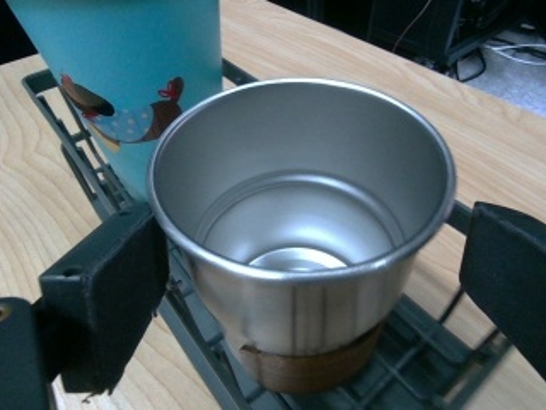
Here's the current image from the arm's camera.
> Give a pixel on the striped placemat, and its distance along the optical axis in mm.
Striped placemat not visible
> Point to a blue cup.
x=125, y=77
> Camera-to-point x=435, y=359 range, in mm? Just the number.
150
